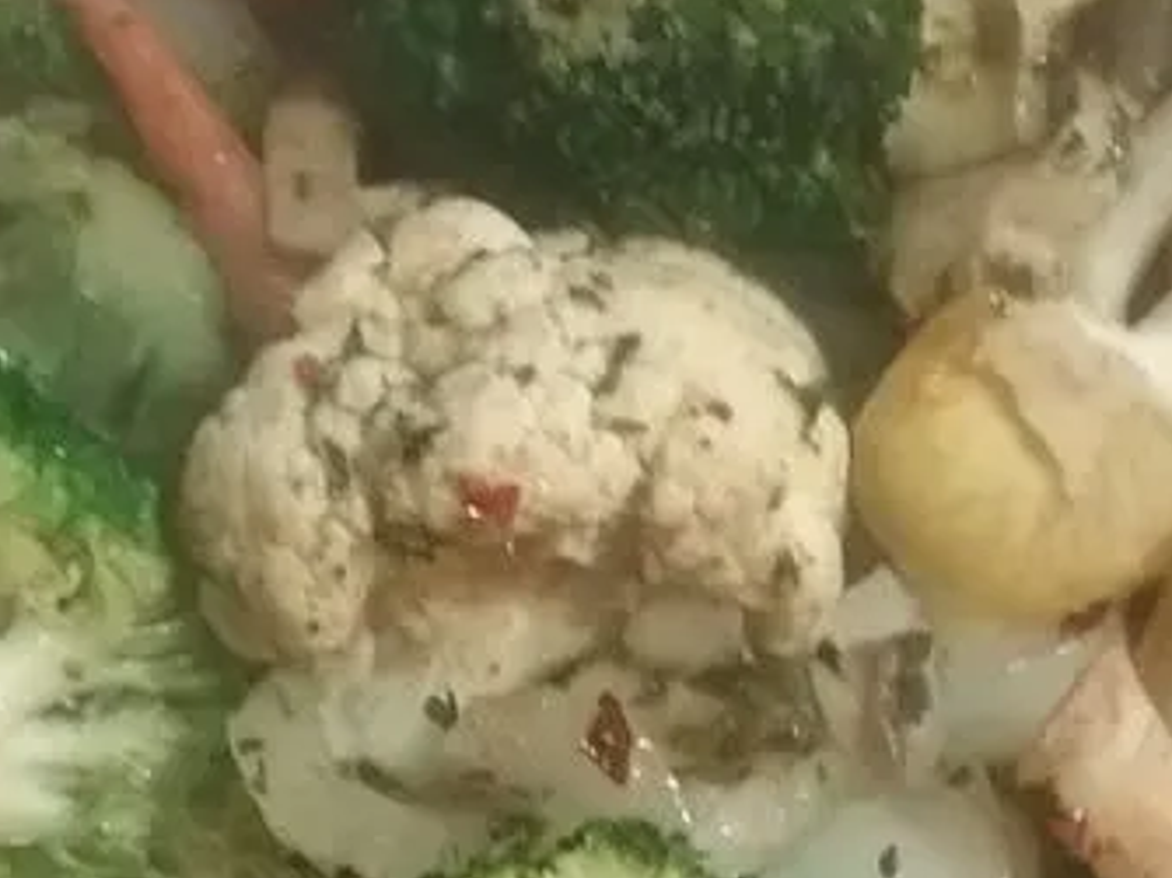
Question: Is the separation between the cauliflower floret seen at <526, 449> and the camera under 600 mm? Yes or no?
Answer: Yes.

Question: Would you say the point at <848, 795> lies more than 200 mm from where the camera is? Yes or no?
Answer: Yes.

Question: In this picture, how far from the camera is the point at <127, 855> (millimetres)?
Answer: Around 416 mm.

Question: Given 700 mm, is the point at <456, 484> nearer the camera than that? Yes or no?
Answer: Yes.

Question: How far does the camera sit from the point at <505, 736> (millimetres)?
Answer: Around 426 mm.

Question: Could you work out the distance between the cauliflower floret seen at <526, 449> and the point at <456, 484> (millimetres)?
Answer: Around 6 mm.

